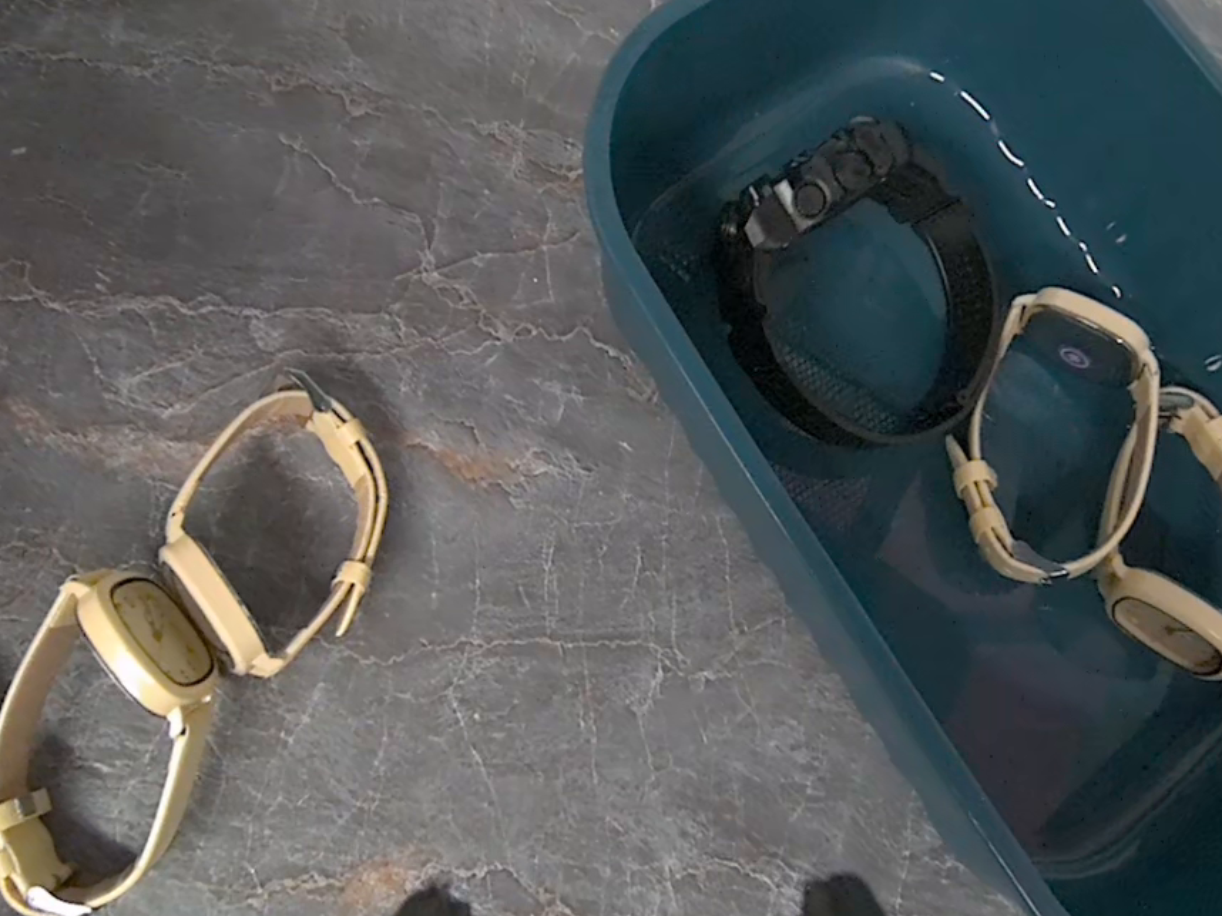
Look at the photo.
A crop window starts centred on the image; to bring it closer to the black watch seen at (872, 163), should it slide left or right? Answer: right
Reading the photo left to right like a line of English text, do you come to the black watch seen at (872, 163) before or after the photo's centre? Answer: after
